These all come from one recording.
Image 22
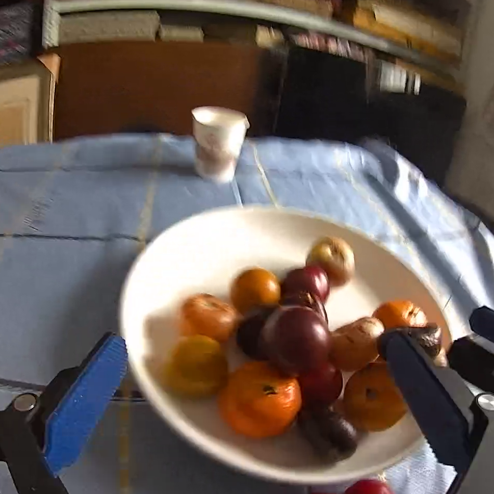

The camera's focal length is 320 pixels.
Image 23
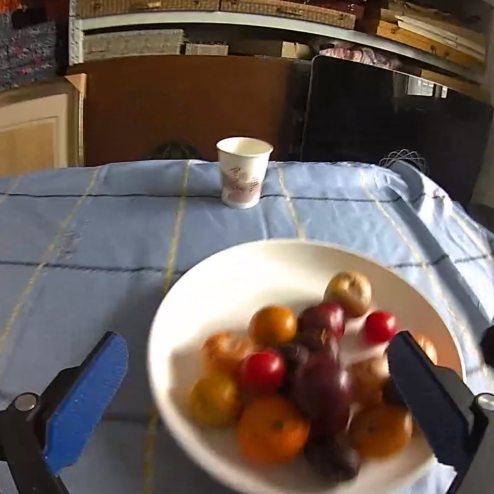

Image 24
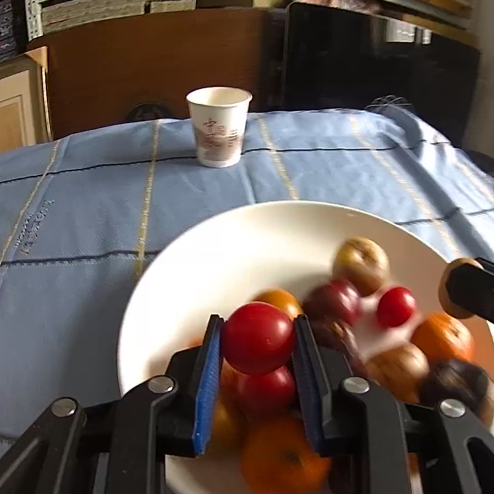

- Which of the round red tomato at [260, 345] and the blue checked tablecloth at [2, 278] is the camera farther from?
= blue checked tablecloth
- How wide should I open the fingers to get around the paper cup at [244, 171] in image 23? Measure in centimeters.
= 6.2
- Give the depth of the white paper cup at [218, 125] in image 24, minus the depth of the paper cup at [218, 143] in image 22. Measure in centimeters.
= -5.5
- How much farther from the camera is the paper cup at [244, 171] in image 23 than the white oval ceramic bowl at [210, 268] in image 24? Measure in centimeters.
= 17.1
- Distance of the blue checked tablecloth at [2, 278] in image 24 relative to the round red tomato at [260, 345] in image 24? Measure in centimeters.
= 26.8
